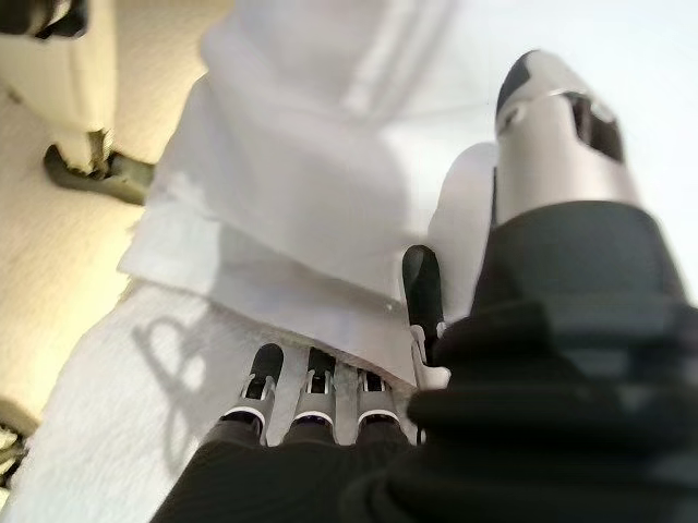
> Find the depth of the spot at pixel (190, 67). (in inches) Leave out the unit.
17.6
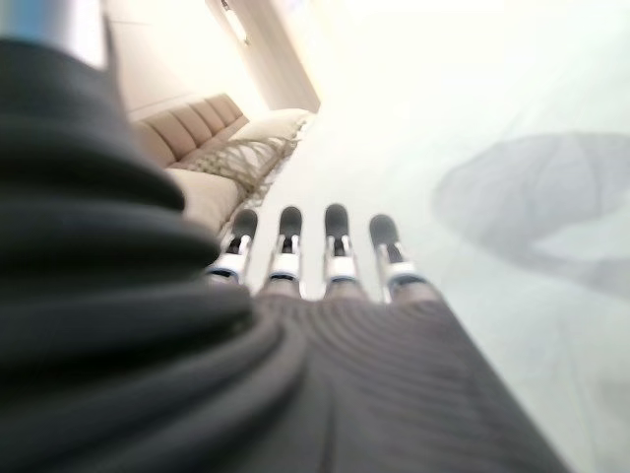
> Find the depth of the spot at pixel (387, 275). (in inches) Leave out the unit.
4.4
